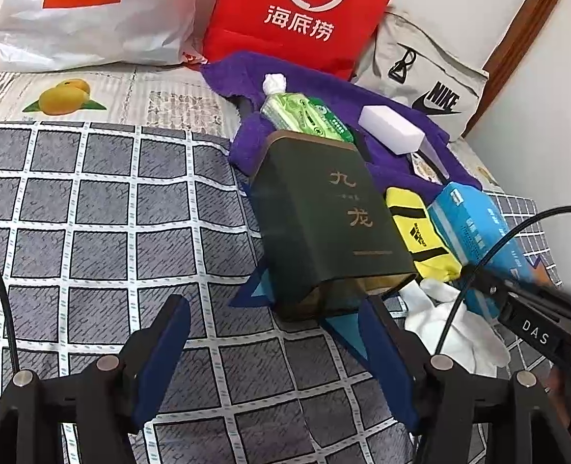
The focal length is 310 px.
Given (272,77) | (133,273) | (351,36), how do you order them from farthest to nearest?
(351,36)
(272,77)
(133,273)

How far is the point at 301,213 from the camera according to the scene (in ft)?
0.586

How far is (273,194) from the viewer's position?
205 millimetres

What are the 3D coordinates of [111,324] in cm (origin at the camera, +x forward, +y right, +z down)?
(14.9, -9.6, 5.2)

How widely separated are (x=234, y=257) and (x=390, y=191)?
0.565 ft

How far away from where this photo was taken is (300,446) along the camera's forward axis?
0.456 ft

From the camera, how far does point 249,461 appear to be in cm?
12.9

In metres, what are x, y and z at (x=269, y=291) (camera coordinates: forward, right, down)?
(0.199, -0.010, 0.038)

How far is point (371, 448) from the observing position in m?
0.161

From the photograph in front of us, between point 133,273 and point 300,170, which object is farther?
point 300,170

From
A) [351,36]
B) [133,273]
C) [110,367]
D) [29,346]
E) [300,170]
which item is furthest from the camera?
[351,36]

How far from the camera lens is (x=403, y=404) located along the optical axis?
0.070 metres

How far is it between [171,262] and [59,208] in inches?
3.45

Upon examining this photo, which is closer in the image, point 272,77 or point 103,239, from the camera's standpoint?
point 103,239

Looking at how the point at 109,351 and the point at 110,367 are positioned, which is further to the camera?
the point at 109,351

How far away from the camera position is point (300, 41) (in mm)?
376

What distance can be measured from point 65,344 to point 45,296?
0.103 feet

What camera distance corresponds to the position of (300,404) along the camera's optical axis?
0.163m

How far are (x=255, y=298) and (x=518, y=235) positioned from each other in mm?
510

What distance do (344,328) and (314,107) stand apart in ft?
0.702

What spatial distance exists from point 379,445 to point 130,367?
0.173m

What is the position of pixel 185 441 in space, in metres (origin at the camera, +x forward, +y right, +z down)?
(0.126, -0.049, 0.107)

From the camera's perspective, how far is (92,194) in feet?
0.599
